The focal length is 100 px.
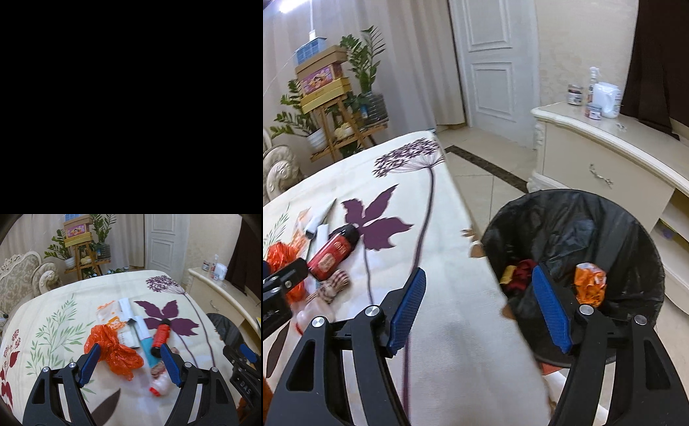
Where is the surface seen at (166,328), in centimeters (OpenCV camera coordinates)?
(5.6, 1.3, 15.2)

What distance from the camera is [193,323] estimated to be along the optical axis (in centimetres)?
17.7

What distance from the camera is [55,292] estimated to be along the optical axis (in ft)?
0.989

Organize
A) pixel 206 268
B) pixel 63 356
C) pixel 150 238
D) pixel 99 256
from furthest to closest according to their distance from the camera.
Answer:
1. pixel 150 238
2. pixel 99 256
3. pixel 206 268
4. pixel 63 356

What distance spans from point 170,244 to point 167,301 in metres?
1.554

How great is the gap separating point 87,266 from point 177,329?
1154mm

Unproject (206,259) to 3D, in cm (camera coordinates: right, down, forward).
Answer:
(97.8, -77.3, 85.5)

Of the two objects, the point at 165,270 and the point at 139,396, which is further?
the point at 165,270

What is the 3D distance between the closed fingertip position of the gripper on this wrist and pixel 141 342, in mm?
28

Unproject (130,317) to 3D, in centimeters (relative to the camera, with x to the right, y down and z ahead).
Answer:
(0.0, -0.3, 16.6)

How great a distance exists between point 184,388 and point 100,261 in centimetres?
122.6

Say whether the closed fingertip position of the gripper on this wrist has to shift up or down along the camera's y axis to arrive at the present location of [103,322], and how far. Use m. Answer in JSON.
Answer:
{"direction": "up", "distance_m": 0.030}

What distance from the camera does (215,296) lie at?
1.940ft

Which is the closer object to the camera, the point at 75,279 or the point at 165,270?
the point at 75,279

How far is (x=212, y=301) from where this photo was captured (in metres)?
0.640

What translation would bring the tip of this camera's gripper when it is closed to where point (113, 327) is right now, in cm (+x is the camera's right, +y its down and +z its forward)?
(-2.8, -2.1, 3.2)

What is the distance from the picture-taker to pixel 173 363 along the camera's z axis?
0.245 feet

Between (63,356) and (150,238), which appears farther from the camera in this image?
(150,238)

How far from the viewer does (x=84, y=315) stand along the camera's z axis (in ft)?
0.684

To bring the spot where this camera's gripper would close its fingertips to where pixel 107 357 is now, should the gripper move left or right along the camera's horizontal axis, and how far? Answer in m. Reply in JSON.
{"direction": "left", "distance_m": 0.029}

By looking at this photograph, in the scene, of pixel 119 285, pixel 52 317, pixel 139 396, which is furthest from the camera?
pixel 119 285

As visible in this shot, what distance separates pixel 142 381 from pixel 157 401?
36 millimetres

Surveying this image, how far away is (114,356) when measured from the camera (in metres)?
0.116

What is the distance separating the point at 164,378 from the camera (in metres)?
0.101

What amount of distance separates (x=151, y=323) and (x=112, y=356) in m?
0.100

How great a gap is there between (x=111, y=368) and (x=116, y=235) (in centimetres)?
191.5

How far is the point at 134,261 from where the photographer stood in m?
1.806
